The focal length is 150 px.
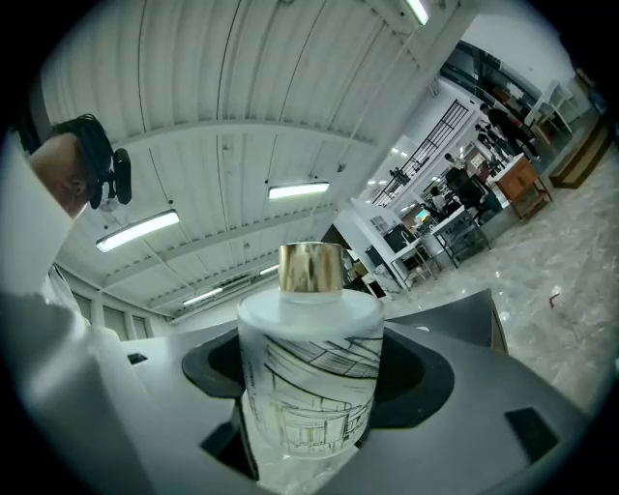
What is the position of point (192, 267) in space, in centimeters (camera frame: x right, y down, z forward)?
(-271.2, 42.2, 276.5)

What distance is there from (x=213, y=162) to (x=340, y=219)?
12.190 ft

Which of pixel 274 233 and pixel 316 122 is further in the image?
pixel 274 233

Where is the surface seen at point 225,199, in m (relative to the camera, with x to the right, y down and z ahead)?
(-1.325, -0.757, 1.986)

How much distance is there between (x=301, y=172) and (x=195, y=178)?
5.444 feet

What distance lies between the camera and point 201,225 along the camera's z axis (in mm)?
2080

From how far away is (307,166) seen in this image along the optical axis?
7.728 feet

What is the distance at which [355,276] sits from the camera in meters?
4.20

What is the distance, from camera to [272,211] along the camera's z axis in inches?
114.37

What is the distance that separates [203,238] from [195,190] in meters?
1.07

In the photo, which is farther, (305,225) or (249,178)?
(305,225)

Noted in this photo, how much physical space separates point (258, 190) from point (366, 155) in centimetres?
243.1

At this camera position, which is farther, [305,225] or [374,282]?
[305,225]

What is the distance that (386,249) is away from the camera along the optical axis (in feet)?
10.42

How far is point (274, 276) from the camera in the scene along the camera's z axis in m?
5.30

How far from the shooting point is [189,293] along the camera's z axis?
3.14 m

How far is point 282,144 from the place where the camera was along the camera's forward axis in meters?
1.75
